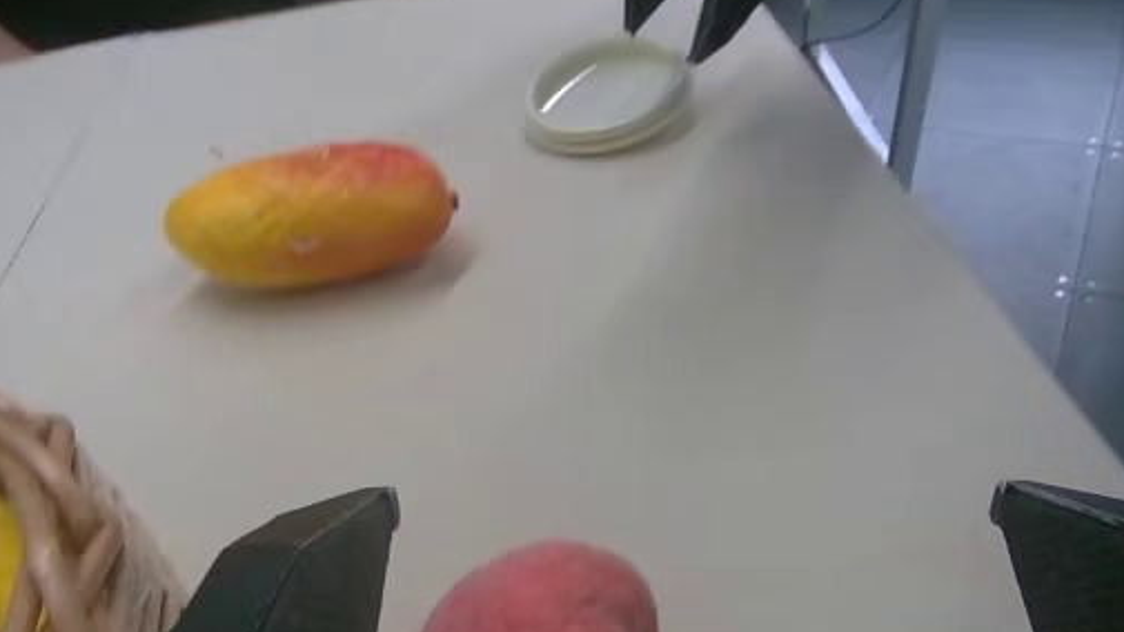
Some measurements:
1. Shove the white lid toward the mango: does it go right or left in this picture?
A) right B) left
B) left
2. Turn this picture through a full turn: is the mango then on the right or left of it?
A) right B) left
B) left
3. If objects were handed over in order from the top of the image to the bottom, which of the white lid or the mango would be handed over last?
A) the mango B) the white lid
A) the mango
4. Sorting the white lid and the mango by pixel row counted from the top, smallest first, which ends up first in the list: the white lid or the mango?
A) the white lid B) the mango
A) the white lid
